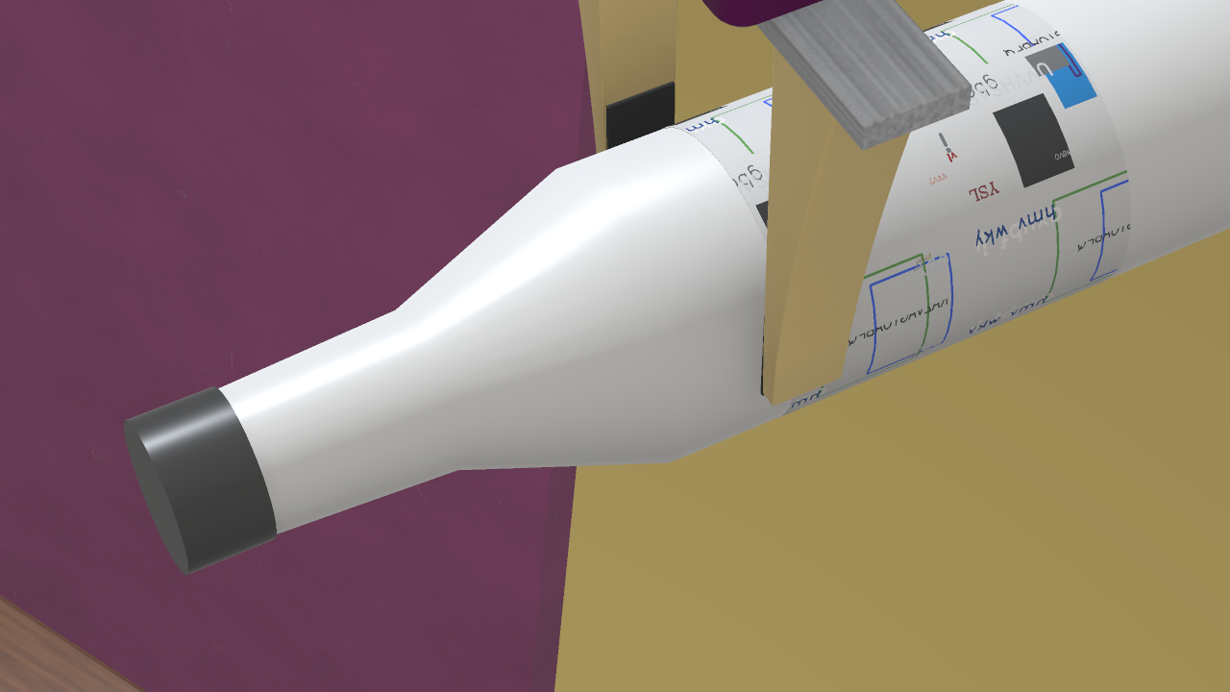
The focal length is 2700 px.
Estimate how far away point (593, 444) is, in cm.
49.7
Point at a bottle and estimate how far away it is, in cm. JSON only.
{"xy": [676, 280], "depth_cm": 48.7}
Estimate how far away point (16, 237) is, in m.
1.166
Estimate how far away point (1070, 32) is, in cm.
52.1
